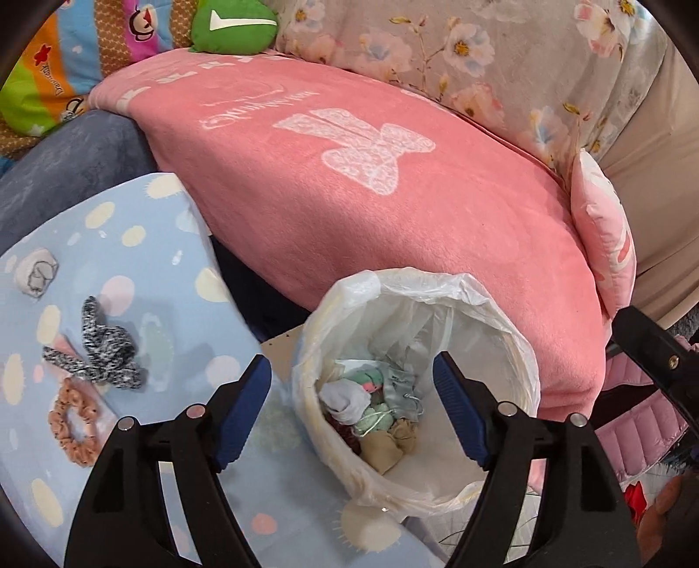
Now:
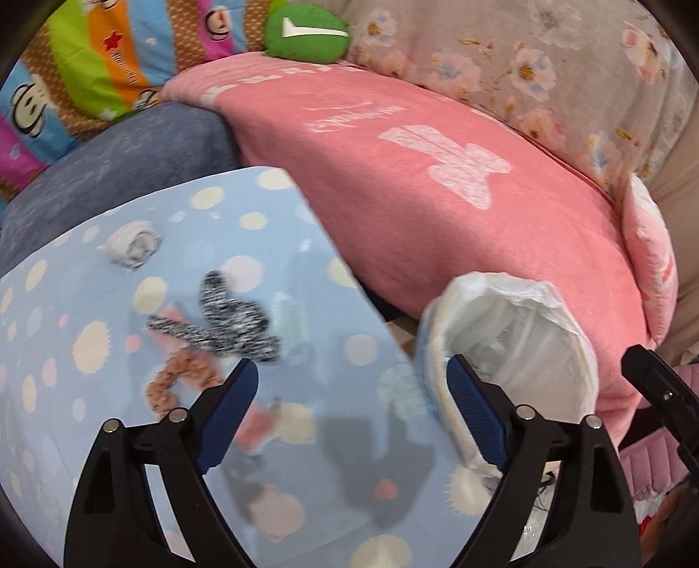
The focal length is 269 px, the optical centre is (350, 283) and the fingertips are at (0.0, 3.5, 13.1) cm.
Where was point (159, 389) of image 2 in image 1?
[57, 418]
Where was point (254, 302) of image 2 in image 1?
[119, 327]
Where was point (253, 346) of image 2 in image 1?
[115, 375]
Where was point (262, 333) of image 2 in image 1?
[128, 359]
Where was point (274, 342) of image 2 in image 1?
[132, 370]
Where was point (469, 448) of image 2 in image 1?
[353, 483]
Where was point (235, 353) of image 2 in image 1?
[105, 382]
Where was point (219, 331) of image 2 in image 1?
[93, 360]
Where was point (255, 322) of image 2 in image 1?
[115, 350]
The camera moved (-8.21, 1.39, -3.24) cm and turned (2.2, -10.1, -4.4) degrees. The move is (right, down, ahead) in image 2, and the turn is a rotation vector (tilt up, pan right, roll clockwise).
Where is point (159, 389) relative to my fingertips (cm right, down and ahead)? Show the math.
In image 1: (57, 418)
Lens distortion: too large to triangulate
Depth ~ 16.5 cm
Right of the camera ~ -15.4 cm
Down from the camera ~ 8.6 cm
From the fingertips = (right, down, depth) - fingertips = (-15.4, 8.6, 16.5) - (0.0, 3.5, 13.1) = (-15.4, 5.1, 3.4) cm
Between the fingers? no
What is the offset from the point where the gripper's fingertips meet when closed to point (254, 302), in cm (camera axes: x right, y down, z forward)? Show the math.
In image 1: (119, 327)
Lens distortion: too large to triangulate
Depth ~ 22.1 cm
Right of the camera ~ -8.3 cm
Down from the camera ~ 1.6 cm
From the fingertips = (right, down, depth) - fingertips = (-8.3, 1.6, 22.1) - (0.0, 3.5, 13.1) = (-8.3, -1.9, 9.0) cm
Between the fingers? no
